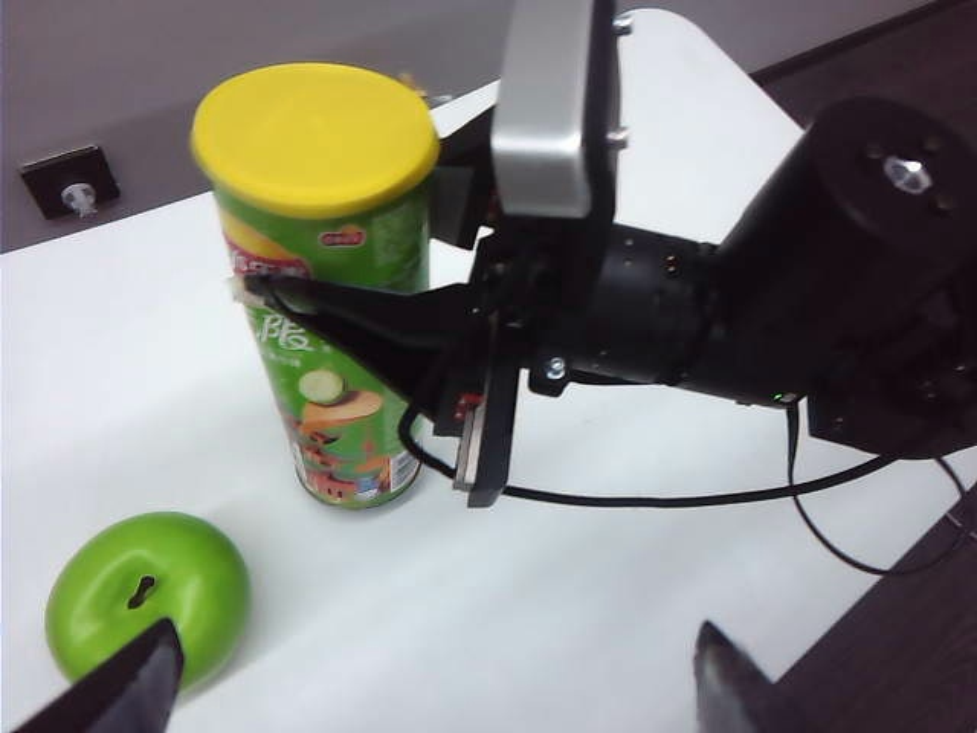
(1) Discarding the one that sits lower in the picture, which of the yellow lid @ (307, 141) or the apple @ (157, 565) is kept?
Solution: The yellow lid
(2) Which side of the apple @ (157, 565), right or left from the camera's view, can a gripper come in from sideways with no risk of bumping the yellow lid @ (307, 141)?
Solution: Left
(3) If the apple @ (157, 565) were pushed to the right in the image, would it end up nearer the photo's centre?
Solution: Yes
